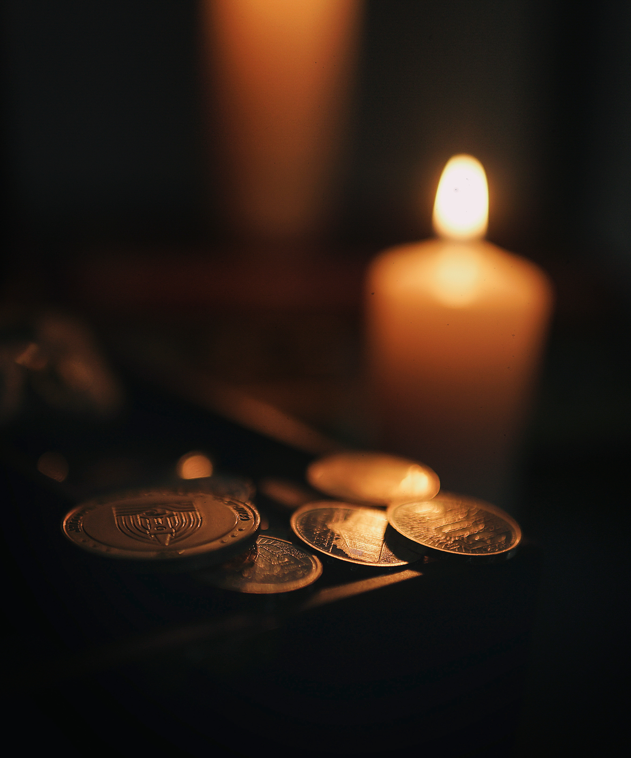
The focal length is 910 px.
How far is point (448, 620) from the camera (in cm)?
14.9
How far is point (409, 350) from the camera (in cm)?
18.3
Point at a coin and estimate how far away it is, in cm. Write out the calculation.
Pixel: (163, 527)
Opposite edges: (61, 527), (259, 527)
Span in pixels = 259 - 61 = 198 px
Physical span ≈ 3.5 cm
Distance = focal length * physical span / span in pixels = 910 * 3.5 / 198 = 16.1 cm
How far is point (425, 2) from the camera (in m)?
0.173
